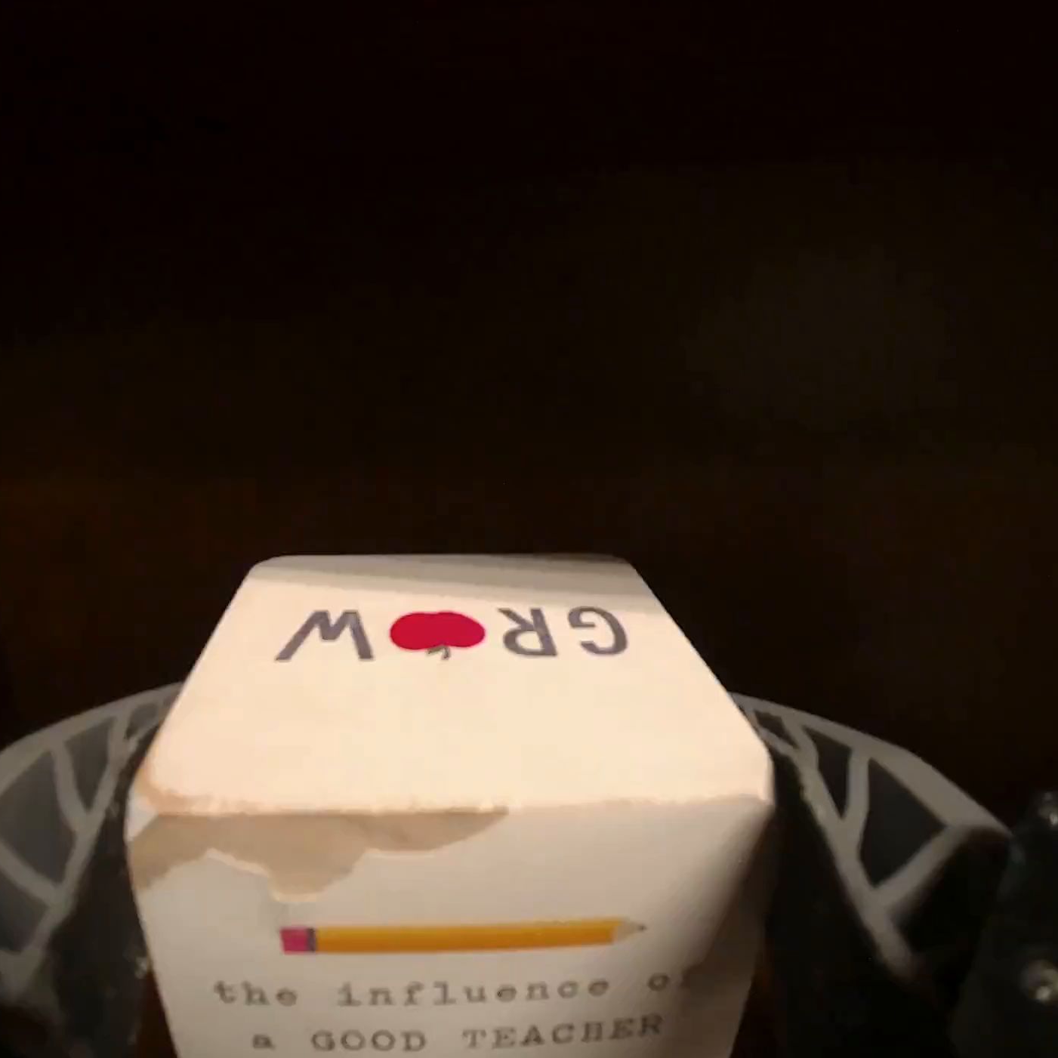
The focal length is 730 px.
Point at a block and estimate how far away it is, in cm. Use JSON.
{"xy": [448, 822], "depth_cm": 7.4}
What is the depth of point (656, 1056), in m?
0.09
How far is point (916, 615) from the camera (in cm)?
31.0
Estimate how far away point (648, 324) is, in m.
0.31
